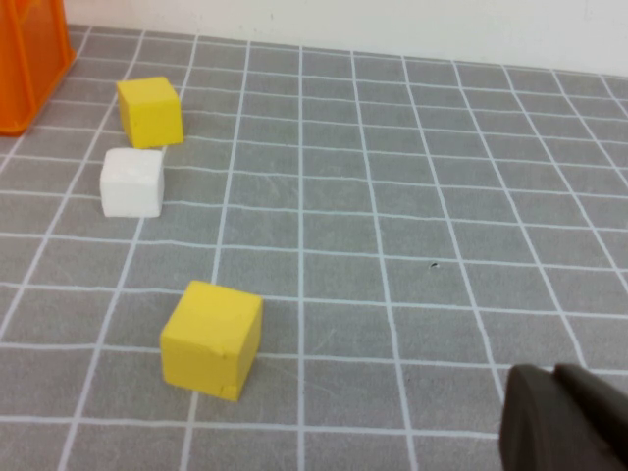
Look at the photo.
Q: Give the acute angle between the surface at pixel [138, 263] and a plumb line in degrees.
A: about 90 deg
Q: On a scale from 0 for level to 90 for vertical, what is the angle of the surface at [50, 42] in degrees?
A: about 88 deg
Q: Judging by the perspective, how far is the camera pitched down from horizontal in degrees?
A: about 40 deg
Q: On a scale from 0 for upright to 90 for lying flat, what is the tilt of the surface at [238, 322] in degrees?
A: about 88 deg
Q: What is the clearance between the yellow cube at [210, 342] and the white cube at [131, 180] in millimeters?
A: about 96 mm
